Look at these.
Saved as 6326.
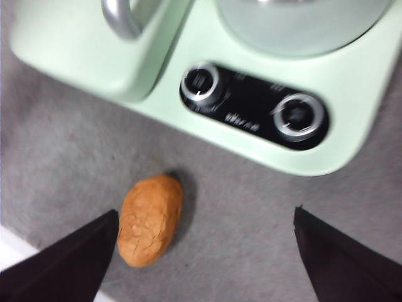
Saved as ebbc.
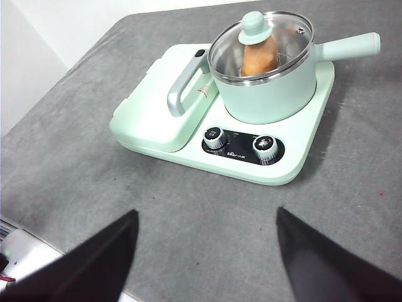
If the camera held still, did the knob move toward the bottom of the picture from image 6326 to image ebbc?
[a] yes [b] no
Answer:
a
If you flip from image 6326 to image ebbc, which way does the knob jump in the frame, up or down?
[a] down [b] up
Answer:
a
